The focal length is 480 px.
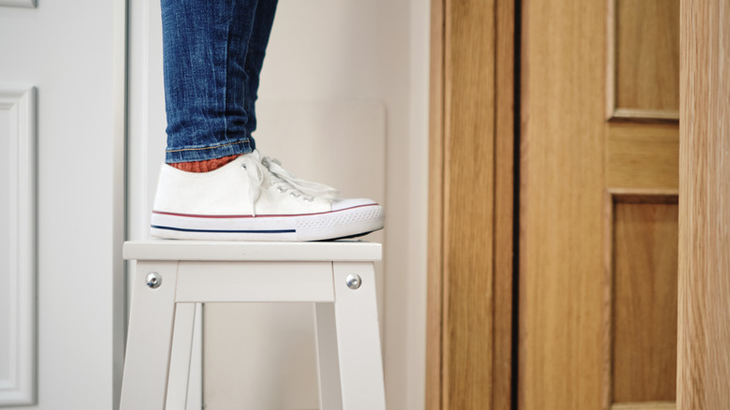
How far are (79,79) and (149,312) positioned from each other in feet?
2.03

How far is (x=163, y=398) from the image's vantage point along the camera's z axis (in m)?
0.45

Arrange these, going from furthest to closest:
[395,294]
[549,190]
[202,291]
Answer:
[395,294] → [549,190] → [202,291]

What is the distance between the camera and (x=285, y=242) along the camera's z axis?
18.8 inches

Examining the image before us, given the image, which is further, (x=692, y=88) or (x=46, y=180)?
(x=46, y=180)

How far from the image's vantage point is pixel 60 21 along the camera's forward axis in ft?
2.87

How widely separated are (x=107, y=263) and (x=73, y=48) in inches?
15.6

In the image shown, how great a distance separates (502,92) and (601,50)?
0.16m

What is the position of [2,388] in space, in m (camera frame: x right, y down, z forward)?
(-0.65, 0.33, 0.86)

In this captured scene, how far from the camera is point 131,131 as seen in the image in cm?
89

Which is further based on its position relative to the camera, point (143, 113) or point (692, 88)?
point (143, 113)

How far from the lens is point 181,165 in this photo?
517 mm

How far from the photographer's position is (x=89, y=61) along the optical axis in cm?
88

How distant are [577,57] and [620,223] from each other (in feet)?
0.90

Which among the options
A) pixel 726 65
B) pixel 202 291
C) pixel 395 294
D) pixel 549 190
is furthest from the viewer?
pixel 395 294

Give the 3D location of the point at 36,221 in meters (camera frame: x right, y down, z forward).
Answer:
(-0.59, 0.03, 0.87)

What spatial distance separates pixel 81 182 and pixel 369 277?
0.66 m

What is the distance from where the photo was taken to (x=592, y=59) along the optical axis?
2.53 ft

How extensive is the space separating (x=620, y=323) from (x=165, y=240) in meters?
0.69

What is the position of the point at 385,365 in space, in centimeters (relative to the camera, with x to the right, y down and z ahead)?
(4, 30, 91)

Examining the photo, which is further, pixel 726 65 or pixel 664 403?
pixel 664 403

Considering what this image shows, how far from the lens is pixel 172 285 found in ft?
1.53

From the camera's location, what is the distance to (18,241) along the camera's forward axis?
2.84ft
